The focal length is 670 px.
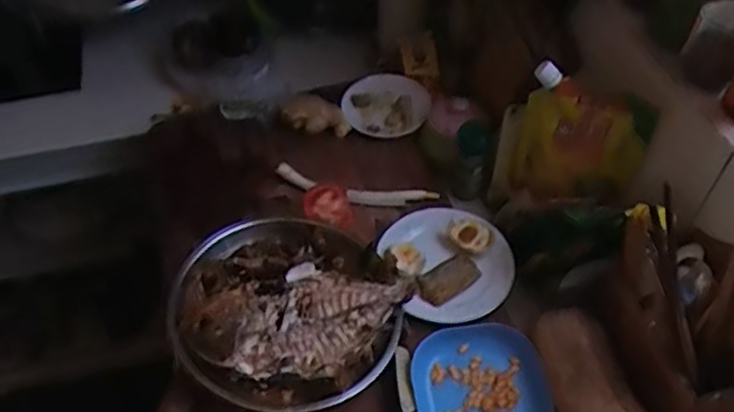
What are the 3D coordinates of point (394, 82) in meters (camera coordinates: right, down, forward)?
(0.038, -0.169, 0.912)

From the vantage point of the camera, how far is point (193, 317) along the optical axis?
0.662 metres

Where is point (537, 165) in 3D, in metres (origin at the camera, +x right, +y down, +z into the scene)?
(0.192, -0.046, 0.755)

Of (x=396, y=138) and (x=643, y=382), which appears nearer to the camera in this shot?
(x=643, y=382)

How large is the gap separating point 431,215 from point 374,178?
0.082 metres

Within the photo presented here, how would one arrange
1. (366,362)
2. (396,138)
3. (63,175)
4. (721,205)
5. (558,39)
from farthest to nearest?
(63,175), (396,138), (558,39), (366,362), (721,205)

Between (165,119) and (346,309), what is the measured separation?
0.430 m

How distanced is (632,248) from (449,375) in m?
0.217

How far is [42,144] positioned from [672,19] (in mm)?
827

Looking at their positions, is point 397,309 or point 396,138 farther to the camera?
point 396,138

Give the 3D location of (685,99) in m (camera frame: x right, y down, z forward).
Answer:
(0.287, -0.096, 0.601)

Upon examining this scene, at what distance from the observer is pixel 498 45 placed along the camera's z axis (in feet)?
2.775

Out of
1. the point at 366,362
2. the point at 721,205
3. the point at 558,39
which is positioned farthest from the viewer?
the point at 558,39

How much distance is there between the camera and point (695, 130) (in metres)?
0.596

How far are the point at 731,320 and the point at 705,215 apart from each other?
0.098 metres

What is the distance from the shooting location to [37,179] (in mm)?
1062

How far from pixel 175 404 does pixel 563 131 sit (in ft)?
1.557

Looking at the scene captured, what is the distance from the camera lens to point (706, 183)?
0.605m

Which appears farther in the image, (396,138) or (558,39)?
(396,138)

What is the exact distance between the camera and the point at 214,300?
679 mm

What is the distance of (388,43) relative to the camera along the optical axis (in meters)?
0.990

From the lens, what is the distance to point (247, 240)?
0.740 meters

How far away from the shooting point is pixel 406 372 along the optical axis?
2.153 feet
